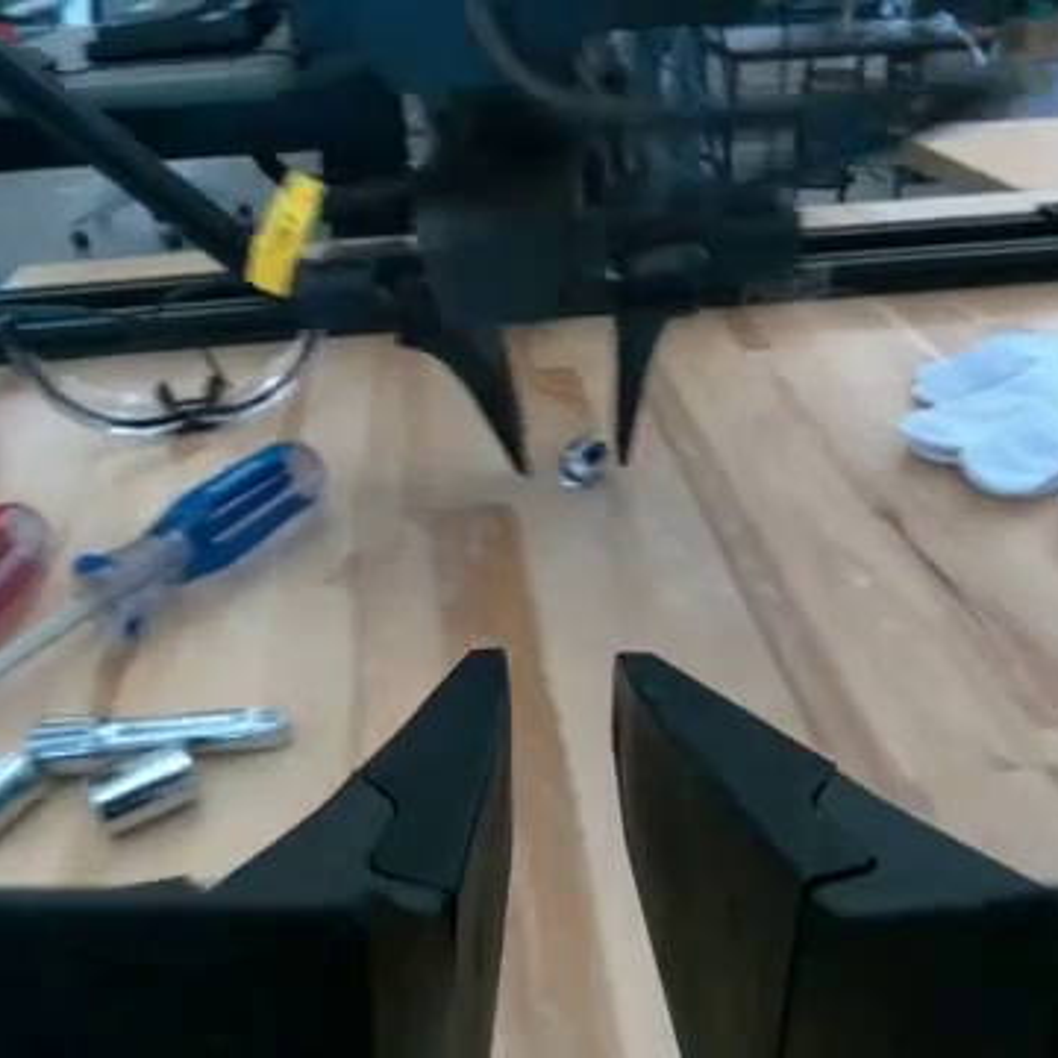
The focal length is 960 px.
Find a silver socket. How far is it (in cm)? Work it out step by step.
Pixel: (148, 789)
Endpoints: (95, 814), (192, 766)
Span in the image = sqrt((192 - 95)^2 + (814 - 766)^2) = 108 px
Physical span: about 2.7 cm
Distance from the camera = focal length * physical span / span in the image = 960 * 2.7 / 108 = 24.0 cm
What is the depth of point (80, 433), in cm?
45.5
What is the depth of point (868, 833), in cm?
6.5
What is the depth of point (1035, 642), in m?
0.295
